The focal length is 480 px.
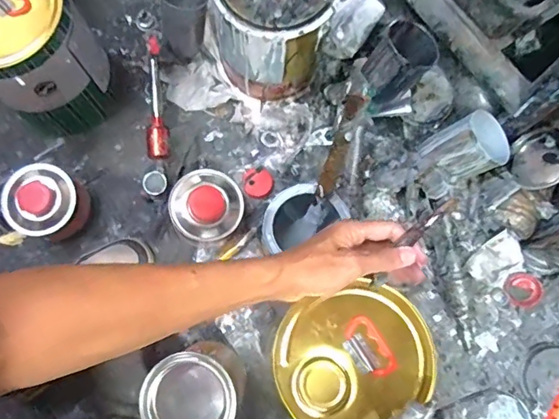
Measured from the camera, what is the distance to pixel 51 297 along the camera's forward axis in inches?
13.33

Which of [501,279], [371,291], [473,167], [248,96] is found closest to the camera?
[371,291]

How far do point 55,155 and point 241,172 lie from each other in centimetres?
29.7

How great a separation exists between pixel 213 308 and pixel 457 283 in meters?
0.401

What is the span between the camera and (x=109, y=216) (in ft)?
2.398

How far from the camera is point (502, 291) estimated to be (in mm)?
712

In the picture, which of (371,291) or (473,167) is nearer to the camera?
(371,291)

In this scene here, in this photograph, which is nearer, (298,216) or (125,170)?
(298,216)

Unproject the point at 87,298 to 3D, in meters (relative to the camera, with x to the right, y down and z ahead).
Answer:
(-0.141, 0.066, 0.350)

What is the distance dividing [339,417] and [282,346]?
8.9cm

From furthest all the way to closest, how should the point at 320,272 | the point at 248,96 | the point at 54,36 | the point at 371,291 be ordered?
the point at 248,96 → the point at 54,36 → the point at 371,291 → the point at 320,272

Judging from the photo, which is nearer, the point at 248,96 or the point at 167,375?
the point at 167,375

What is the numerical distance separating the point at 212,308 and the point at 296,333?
0.120 meters

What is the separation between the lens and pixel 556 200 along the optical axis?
0.672 metres

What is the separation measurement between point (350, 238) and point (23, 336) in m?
0.288

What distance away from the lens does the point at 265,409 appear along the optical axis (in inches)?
26.42

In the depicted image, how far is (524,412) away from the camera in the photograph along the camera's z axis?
662 mm

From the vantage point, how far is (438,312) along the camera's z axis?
70.3 centimetres

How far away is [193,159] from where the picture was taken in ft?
2.470

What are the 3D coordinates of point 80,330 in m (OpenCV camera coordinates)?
(-0.146, 0.089, 0.349)

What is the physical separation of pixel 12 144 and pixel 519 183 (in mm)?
772

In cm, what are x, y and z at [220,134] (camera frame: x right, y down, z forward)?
(-9.5, -12.0, 77.5)

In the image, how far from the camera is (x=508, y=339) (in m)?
0.698
